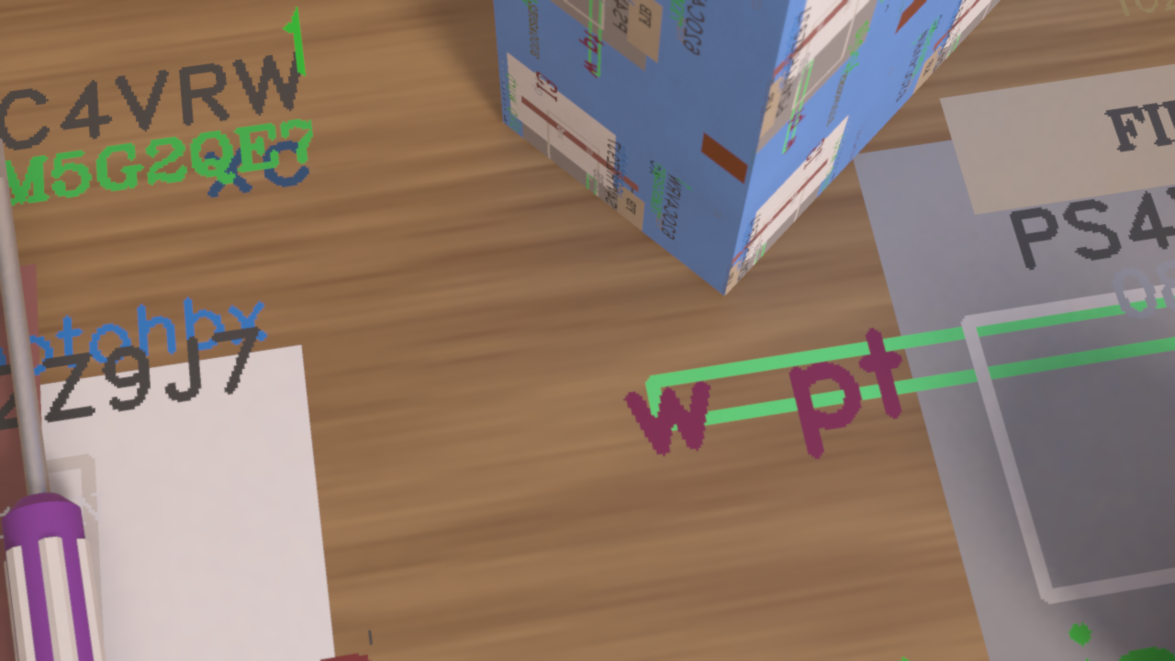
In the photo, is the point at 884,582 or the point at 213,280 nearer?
the point at 884,582

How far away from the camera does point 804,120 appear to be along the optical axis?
26.6cm

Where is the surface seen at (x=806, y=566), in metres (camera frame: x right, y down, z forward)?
(0.041, 0.044, 0.287)

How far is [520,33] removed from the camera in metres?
0.285

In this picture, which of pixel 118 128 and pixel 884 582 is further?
pixel 118 128

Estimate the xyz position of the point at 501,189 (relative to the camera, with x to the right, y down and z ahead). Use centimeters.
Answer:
(-1.8, -2.9, 31.7)

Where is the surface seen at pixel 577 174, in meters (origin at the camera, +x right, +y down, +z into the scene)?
(-0.002, -0.032, 0.315)

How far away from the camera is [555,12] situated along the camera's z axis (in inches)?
10.57

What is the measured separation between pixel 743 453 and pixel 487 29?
10.9 cm

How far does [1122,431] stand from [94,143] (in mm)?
216

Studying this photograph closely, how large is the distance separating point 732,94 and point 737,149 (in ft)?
0.048

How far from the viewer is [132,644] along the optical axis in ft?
0.919

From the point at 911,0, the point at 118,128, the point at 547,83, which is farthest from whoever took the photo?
the point at 118,128

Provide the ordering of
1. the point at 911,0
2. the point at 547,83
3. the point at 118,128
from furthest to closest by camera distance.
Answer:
1. the point at 118,128
2. the point at 547,83
3. the point at 911,0

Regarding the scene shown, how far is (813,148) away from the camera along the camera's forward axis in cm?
28.6

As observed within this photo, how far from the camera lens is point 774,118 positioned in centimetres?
25.0

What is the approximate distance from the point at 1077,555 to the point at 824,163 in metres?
0.089

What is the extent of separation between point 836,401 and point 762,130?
0.072 metres

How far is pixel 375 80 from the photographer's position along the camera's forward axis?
32.8 cm

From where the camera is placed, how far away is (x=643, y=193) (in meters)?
0.299

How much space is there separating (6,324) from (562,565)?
4.57 inches

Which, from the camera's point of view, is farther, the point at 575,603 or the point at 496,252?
the point at 496,252

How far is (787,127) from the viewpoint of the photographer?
0.260m
